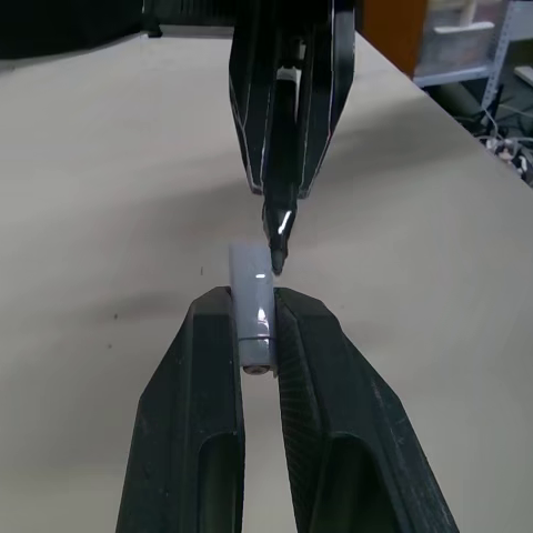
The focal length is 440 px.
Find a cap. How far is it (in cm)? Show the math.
Position in the image: (250, 297)
Edges: (248, 242), (260, 373)
Span in pixels = sqrt((260 - 248)^2 + (373 - 242)^2) = 132 px
Actual span ≈ 2.8 cm
Depth = focal length * actual span / span in pixels = 440 * 2.8 / 132 = 9.3 cm
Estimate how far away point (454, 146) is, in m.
0.286
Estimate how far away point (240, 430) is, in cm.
6.1
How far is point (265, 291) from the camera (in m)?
0.092
